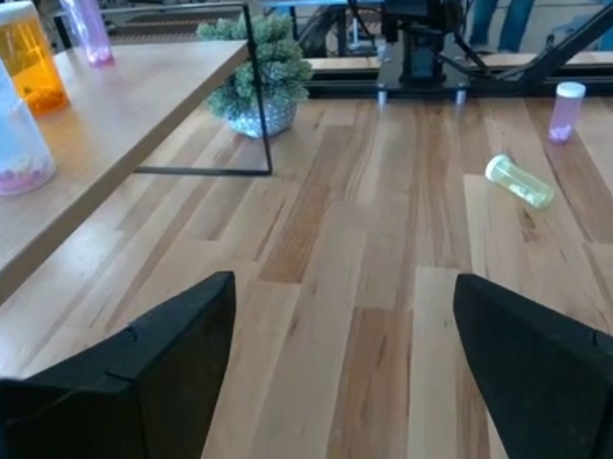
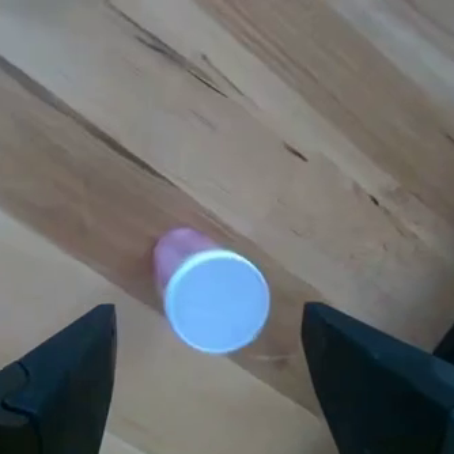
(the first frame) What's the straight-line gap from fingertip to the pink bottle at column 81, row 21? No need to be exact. ~38cm.
